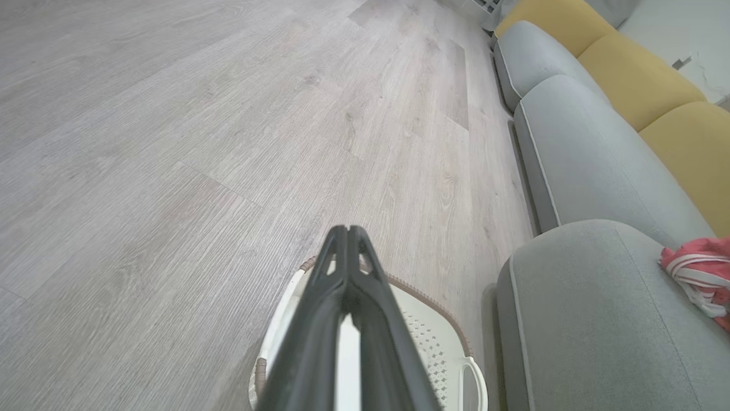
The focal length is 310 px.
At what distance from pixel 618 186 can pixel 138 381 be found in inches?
47.08

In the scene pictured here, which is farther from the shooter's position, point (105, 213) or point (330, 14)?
point (330, 14)

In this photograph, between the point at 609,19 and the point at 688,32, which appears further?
the point at 609,19

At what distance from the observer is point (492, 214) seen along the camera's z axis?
1.055m

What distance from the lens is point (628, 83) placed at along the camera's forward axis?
5.991 ft

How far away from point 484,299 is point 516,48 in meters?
1.969

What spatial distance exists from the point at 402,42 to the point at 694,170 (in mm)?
1461

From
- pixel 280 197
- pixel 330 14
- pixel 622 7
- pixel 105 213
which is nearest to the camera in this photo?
pixel 105 213

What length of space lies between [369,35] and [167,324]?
4.787 feet

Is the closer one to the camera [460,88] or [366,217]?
[366,217]

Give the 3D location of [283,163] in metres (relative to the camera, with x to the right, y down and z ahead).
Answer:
(-0.193, -0.098, 0.706)

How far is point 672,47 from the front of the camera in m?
2.064

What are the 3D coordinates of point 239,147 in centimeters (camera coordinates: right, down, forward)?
(-28.2, -13.2, 67.0)

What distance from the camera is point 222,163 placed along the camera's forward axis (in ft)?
2.045

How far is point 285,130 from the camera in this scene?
0.775 m

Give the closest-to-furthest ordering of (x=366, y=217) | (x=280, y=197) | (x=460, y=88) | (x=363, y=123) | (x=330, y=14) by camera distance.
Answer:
(x=280, y=197) < (x=366, y=217) < (x=363, y=123) < (x=330, y=14) < (x=460, y=88)

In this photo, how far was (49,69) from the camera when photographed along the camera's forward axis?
54.3 cm

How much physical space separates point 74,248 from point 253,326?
0.934 feet

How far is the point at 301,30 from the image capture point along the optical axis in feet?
3.718

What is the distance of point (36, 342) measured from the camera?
0.344 meters

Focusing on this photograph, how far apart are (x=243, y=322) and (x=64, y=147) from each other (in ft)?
1.400

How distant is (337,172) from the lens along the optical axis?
782 mm

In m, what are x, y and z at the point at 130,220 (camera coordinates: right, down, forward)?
(-0.381, 0.025, 0.476)
